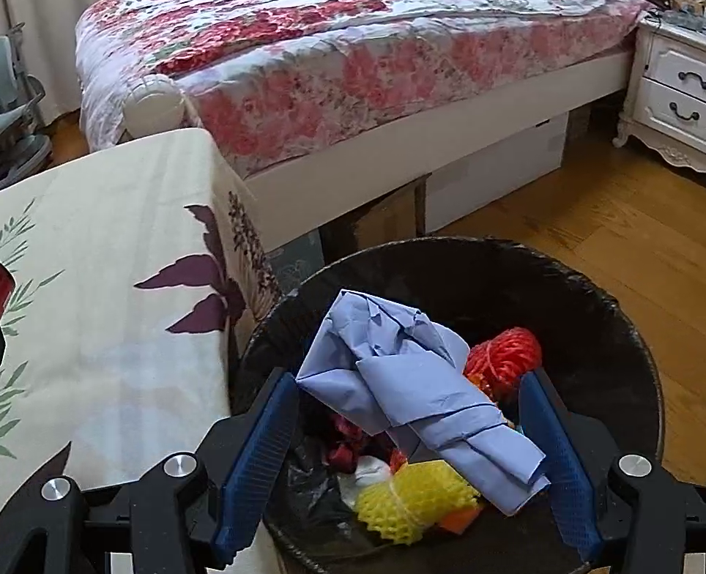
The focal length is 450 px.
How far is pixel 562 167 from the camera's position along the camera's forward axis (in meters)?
1.438

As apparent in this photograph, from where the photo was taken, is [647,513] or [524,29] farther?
[524,29]

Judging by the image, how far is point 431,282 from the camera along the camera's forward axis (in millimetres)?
368

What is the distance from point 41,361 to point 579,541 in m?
0.258

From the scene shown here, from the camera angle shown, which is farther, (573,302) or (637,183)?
(637,183)

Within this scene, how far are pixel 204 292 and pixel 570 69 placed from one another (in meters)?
1.315

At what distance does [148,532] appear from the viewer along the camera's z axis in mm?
61

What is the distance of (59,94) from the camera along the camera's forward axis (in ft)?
7.243

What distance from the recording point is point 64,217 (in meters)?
0.309

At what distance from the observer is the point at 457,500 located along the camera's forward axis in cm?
25.4

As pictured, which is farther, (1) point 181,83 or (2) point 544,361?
(1) point 181,83

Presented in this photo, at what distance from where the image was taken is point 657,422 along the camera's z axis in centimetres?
21.5

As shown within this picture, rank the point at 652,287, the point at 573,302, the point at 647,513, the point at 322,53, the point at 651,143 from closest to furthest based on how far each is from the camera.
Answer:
the point at 647,513
the point at 573,302
the point at 322,53
the point at 652,287
the point at 651,143

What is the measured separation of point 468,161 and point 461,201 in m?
0.130

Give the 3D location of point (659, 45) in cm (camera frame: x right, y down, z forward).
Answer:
(105.4, -85.1, 115.0)

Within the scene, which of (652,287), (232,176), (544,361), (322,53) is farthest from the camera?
(652,287)

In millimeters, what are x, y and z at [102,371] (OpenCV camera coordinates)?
(-129, 44, 203)

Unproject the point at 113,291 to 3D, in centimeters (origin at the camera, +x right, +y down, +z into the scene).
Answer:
(-14.4, 0.4, 24.4)

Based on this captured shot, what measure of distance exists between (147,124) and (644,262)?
48.13 inches

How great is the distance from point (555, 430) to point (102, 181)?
1.273 ft

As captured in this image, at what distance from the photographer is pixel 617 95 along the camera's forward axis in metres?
1.478

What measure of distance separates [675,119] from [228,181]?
5.276 feet

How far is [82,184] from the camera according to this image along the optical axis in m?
0.346
